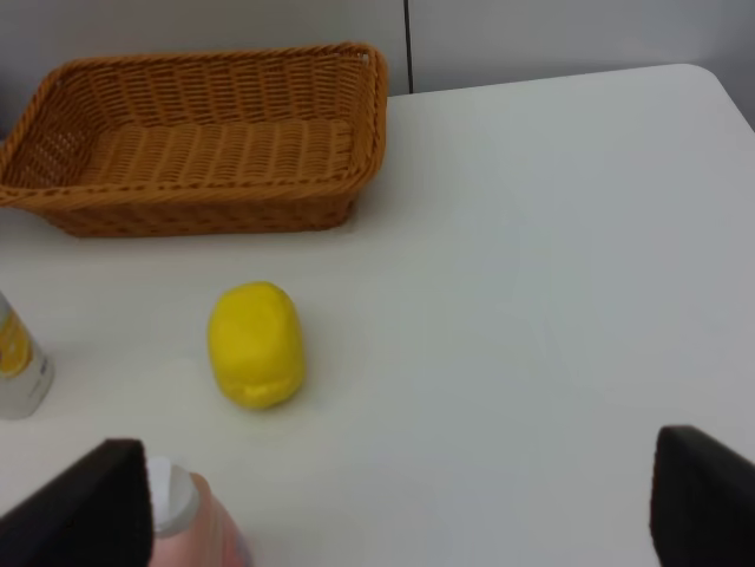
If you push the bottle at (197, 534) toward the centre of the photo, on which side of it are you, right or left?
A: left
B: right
A
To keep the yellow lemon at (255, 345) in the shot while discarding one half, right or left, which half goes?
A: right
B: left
A
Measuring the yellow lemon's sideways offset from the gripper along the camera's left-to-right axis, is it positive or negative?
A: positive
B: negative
B
